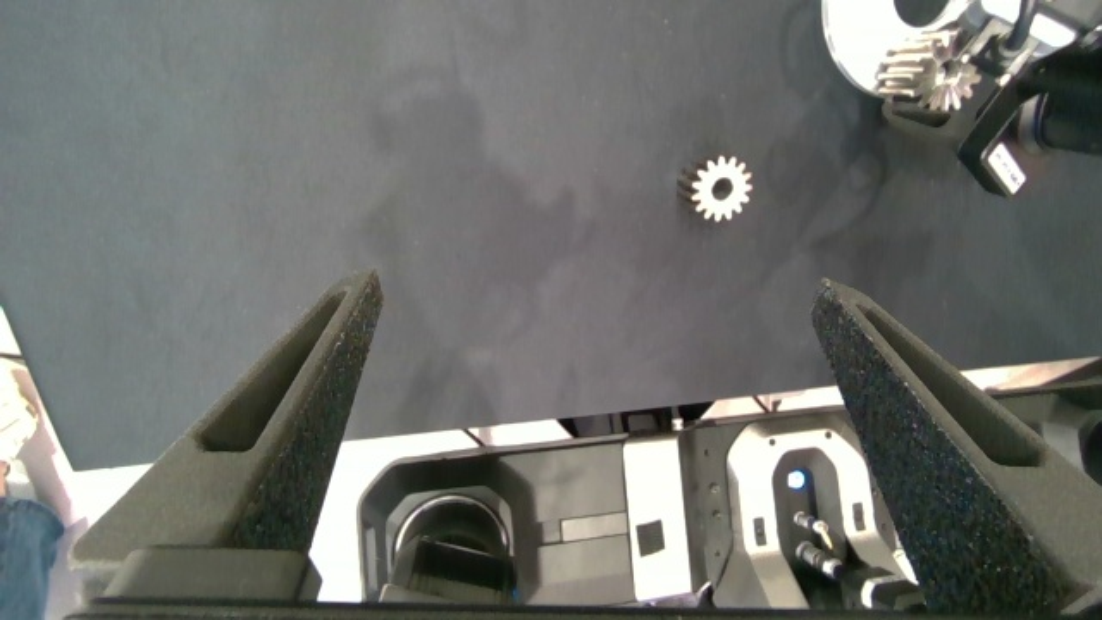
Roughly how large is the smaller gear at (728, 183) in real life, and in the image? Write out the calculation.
True size ≈ 4.2 cm
Opposite edges: (692, 204), (749, 172)
Apparent size = √((749 - 692)² + (204 - 172)²) = 65 px
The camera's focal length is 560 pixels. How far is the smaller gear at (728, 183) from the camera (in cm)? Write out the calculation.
Distance from the camera = focal length · true size / apparent size = 560 · 4.2 / 65 = 36.2 cm
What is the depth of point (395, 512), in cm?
45.3
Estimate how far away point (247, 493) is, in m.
0.070
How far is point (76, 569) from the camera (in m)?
0.064
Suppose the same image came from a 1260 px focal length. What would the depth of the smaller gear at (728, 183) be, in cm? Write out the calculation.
Distance from the camera = focal length · true size / apparent size = 1260 · 4.2 / 65 = 81.4 cm
